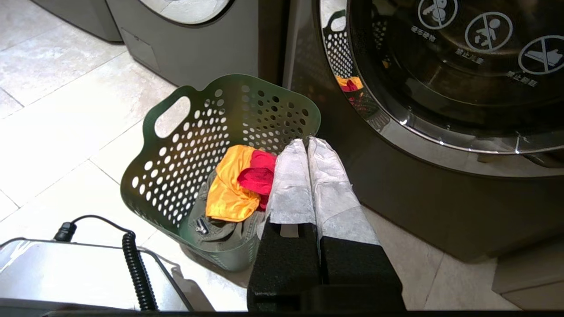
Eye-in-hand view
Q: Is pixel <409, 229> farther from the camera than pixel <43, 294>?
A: yep
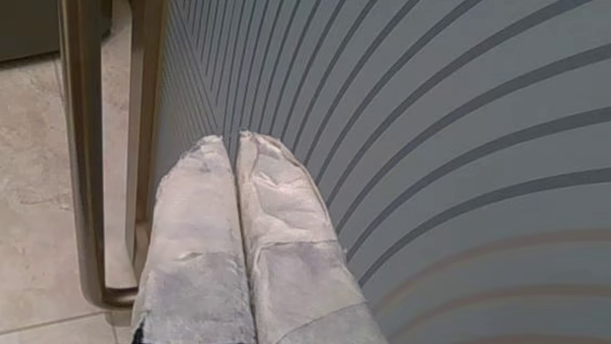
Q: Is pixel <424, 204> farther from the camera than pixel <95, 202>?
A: nope
